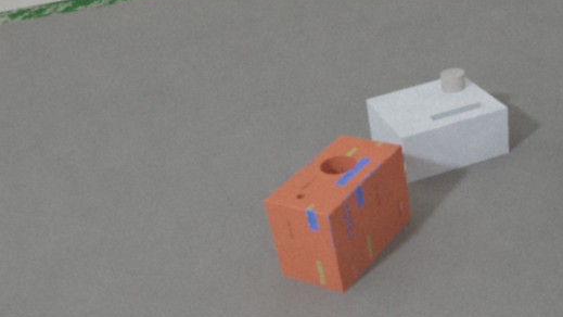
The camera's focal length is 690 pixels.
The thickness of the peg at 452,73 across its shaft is 14 millimetres.
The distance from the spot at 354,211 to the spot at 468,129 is 106 millimetres.
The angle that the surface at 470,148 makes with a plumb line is 0°.
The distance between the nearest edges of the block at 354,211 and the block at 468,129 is 29 millimetres.
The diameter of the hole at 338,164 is 18 millimetres.
